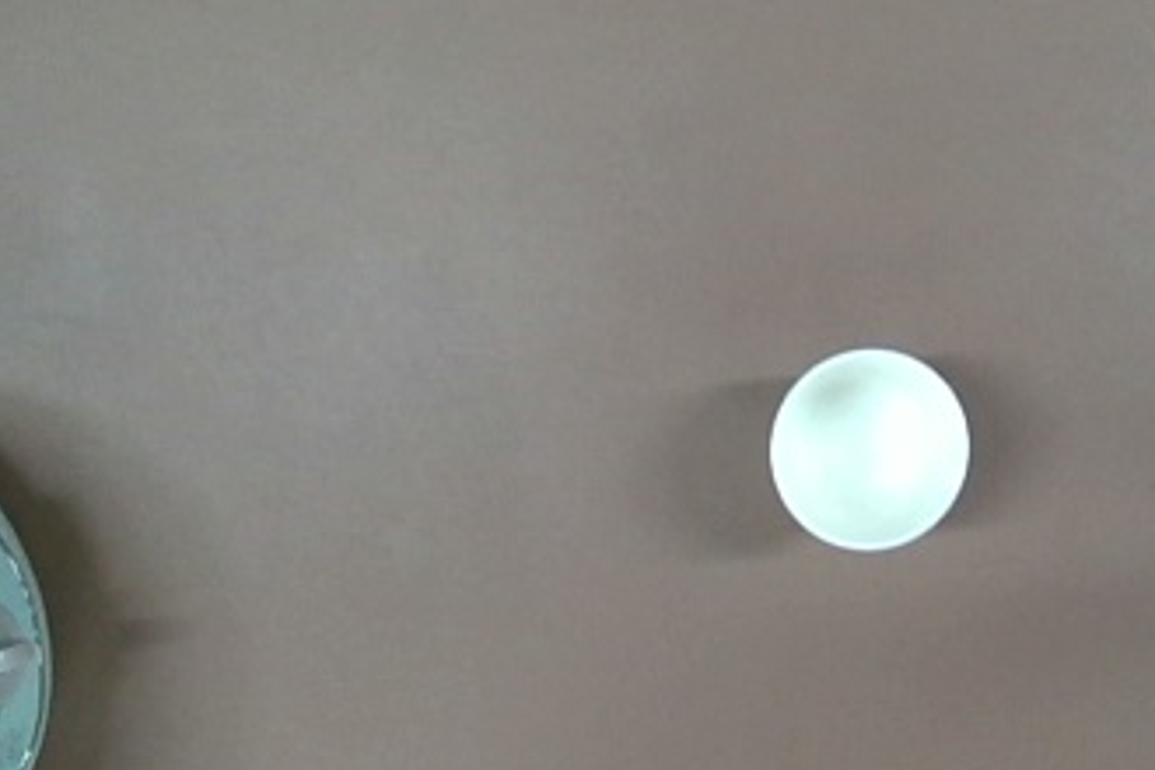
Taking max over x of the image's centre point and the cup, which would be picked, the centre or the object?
The object.
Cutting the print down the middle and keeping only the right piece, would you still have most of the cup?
Yes.
